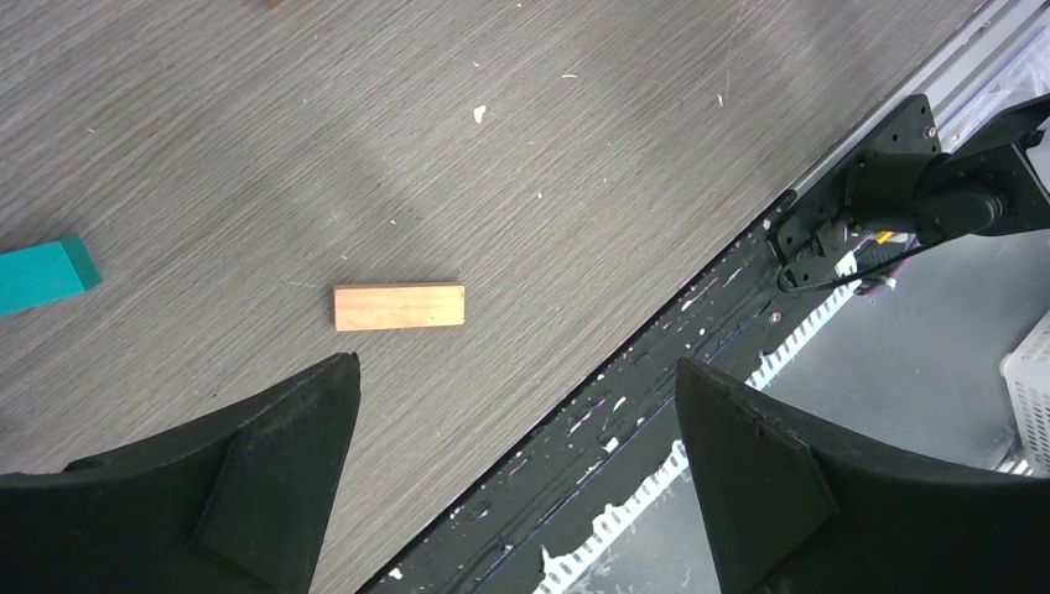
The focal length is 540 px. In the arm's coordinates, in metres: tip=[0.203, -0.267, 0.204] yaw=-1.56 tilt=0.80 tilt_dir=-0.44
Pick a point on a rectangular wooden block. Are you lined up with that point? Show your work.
Rectangular wooden block: pixel (427, 303)
Spot straight below the gripper: (395, 282)
Gap right in the picture: about 0.018 m
Gap up in the picture: about -0.013 m
Picture right, in the arm's axes = (cos(yaw), sin(yaw)) = (cos(-1.56), sin(-1.56)) = (0.011, -1.000)
Picture up, in the arm's axes = (-sin(yaw), cos(yaw)) = (1.000, 0.011)
Move = gap right * picture right + gap up * picture up = 0.018 * (0.011, -1.000) + (-0.013) * (1.000, 0.011) = (-0.013, -0.018) m
Goal = tip + move = (0.203, -0.267) + (-0.013, -0.018) = (0.190, -0.285) m
Distance to move = sqrt((-0.013)^2 + (-0.018)^2) = 0.022 m
Lined up (within 0.02 m)? 0.022 >= 0.02, so no
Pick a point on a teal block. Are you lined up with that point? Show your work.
Teal block: pixel (48, 272)
Spot straight below the gripper: (395, 282)
Gap right in the picture: about -0.154 m
Gap up in the picture: about 0.016 m
Picture right, in the arm's axes = (cos(yaw), sin(yaw)) = (cos(-1.56), sin(-1.56)) = (0.011, -1.000)
Picture up, in the arm's axes = (-sin(yaw), cos(yaw)) = (1.000, 0.011)
Move = gap right * picture right + gap up * picture up = -0.154 * (0.011, -1.000) + 0.016 * (1.000, 0.011) = (0.014, 0.154) m
Goal = tip + move = (0.203, -0.267) + (0.014, 0.154) = (0.217, -0.113) m
Distance to move = sqrt(0.014^2 + 0.154^2) = 0.155 m
Lined up (within 0.02 m)? 0.155 >= 0.02, so no
